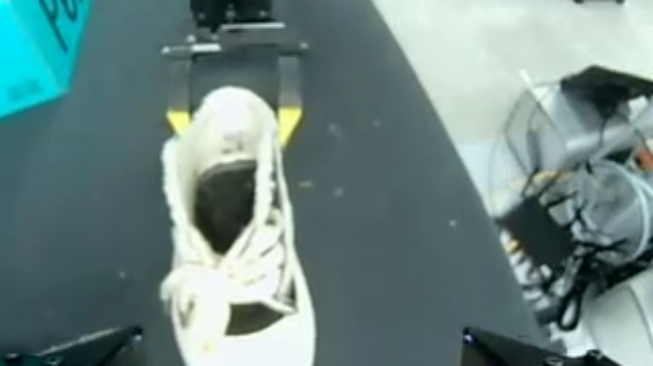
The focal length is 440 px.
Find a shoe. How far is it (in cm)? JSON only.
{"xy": [236, 295], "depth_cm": 25.7}
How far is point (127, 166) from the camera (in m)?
0.398
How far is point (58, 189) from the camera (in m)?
0.387
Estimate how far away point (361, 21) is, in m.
0.500
